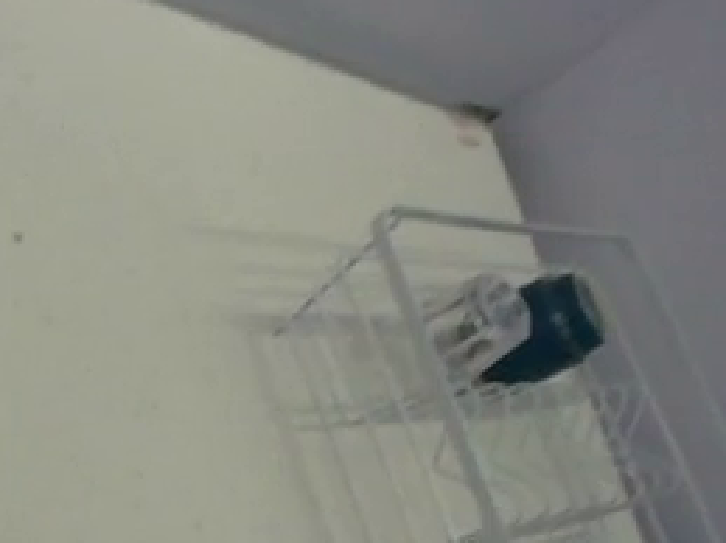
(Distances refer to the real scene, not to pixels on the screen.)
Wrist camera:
1. Can you estimate how far point (334, 247) is from point (433, 166)?
0.188 m
2. Point (665, 491) and point (573, 429): distance?
0.104 m
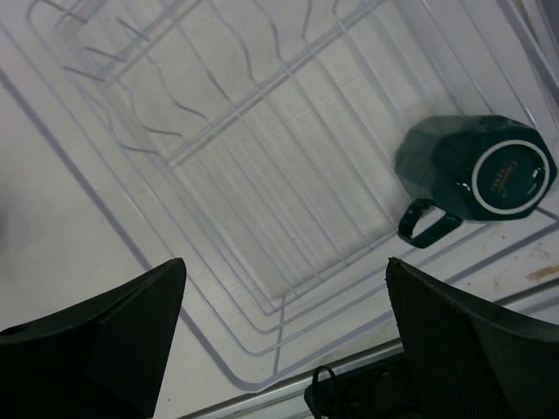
3. Can you estimate how far point (150, 67) is from point (484, 363)?
0.381 m
4. Point (314, 390) and point (406, 127): distance?
0.311 m
